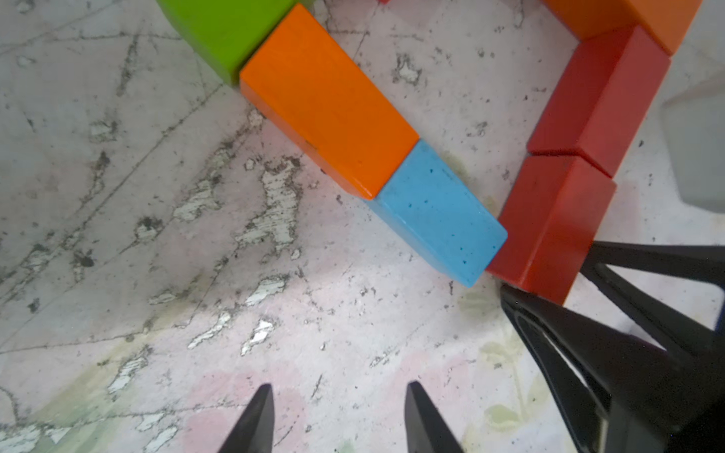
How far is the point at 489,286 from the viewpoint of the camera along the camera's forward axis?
185mm

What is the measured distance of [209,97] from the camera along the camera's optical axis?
0.125 meters

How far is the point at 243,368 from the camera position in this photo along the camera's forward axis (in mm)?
148

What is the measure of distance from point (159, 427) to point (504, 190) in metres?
0.189

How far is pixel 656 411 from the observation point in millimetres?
100

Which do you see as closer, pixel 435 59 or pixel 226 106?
pixel 226 106

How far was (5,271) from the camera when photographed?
0.113 meters

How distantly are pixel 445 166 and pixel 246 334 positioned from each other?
0.106m

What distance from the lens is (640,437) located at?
0.340 ft

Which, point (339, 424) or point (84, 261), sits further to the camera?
point (339, 424)

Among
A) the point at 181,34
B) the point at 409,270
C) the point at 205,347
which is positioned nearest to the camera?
the point at 181,34

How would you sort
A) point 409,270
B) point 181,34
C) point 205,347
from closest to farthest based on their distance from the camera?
point 181,34 → point 205,347 → point 409,270

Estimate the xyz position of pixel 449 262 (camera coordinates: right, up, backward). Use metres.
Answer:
(0.035, -0.013, -0.140)

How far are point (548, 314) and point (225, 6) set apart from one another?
15.8 centimetres

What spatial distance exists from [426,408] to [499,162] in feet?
0.415

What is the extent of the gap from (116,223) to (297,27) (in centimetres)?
9.4

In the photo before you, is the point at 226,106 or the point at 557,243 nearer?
the point at 226,106

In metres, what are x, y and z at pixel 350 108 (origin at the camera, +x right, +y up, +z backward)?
(-0.004, 0.038, -0.114)

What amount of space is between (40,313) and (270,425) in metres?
0.100

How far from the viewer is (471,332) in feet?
0.613

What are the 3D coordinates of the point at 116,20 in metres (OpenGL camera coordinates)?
(-0.087, 0.068, -0.111)

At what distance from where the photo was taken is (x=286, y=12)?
0.340 feet

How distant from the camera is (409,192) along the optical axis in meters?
0.128
